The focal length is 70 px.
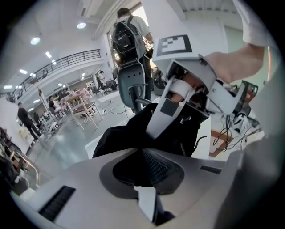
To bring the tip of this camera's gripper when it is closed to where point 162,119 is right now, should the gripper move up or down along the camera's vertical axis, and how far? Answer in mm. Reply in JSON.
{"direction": "up", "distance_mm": 46}

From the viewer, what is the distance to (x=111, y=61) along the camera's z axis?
3.641 m

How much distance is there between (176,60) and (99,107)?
234.9cm

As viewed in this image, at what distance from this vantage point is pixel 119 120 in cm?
122.3

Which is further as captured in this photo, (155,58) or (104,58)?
(104,58)

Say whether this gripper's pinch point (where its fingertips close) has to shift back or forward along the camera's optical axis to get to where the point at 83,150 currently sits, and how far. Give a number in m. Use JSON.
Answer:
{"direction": "forward", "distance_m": 0.612}

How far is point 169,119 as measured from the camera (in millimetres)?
95

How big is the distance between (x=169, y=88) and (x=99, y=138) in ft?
1.072

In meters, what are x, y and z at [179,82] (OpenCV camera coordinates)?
(0.053, -0.044, 0.081)

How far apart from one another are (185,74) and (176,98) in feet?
0.129

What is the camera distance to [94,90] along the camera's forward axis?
396.5 cm

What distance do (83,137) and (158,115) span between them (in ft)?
4.615

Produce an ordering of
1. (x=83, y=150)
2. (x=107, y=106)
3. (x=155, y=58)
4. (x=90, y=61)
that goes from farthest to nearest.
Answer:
(x=90, y=61) → (x=107, y=106) → (x=83, y=150) → (x=155, y=58)

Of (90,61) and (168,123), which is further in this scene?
(90,61)

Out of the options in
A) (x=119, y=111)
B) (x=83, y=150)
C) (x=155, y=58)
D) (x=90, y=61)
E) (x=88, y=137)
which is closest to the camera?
(x=155, y=58)

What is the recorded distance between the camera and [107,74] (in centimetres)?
400.9

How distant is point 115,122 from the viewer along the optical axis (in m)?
1.179

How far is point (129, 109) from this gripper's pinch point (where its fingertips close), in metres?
1.492

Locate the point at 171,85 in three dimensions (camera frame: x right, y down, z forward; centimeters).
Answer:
(4.1, -4.0, 8.4)

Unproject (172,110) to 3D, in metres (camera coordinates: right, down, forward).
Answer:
(0.044, -0.005, 0.090)

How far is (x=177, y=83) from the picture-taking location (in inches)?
3.21

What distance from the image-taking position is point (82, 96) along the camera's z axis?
117.9 centimetres

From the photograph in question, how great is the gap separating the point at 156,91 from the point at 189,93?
2131mm

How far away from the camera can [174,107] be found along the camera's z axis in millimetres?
88

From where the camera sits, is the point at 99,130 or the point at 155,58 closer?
the point at 155,58

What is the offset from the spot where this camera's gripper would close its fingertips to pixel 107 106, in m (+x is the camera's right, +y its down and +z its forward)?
(-1.028, -0.275, 1.800)

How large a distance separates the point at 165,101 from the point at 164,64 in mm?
55
